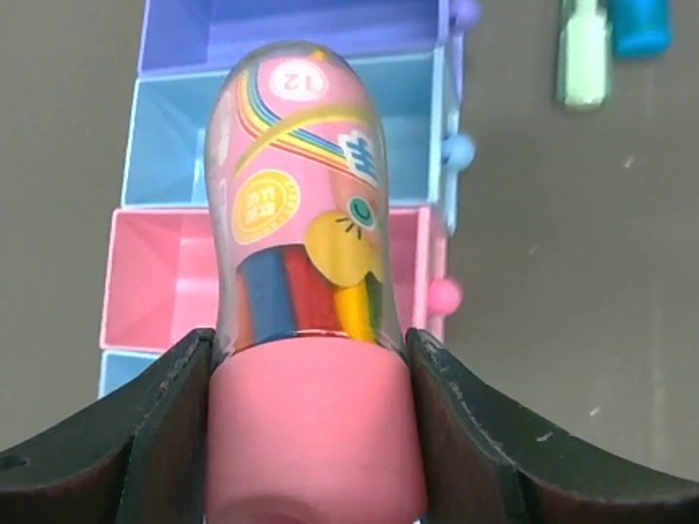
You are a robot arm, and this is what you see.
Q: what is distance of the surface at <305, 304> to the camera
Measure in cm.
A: ~12.3cm
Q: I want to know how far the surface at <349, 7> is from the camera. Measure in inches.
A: ~15.3in
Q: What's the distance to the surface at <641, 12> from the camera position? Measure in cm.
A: ~33.5cm
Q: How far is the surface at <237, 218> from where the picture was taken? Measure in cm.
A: ~13.9cm
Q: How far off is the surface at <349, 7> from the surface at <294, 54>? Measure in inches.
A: ~9.9in
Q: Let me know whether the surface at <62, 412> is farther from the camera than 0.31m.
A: yep
